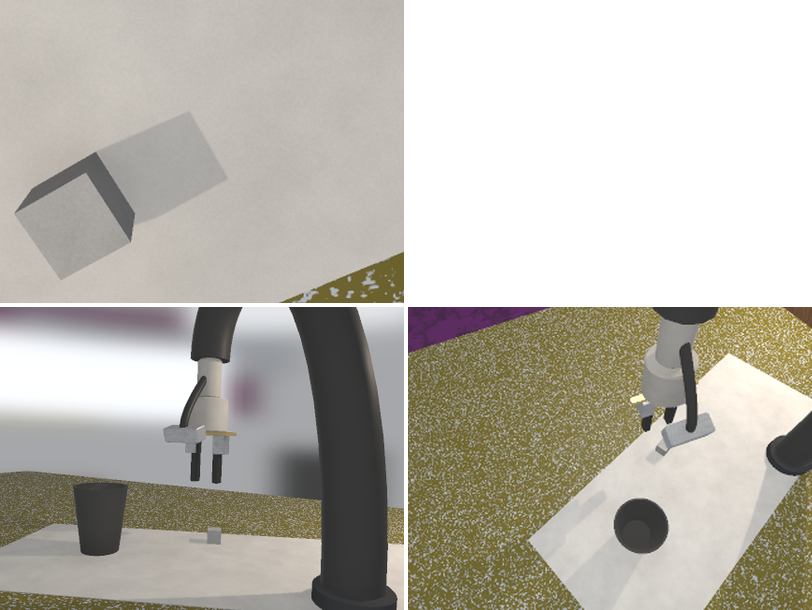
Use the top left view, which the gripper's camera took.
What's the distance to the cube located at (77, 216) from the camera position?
160 millimetres.
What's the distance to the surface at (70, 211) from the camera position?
159 millimetres.
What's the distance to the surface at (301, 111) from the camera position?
181 millimetres.
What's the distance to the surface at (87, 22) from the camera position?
171 millimetres.
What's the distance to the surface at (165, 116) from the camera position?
179 millimetres.
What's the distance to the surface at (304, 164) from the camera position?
185 millimetres.
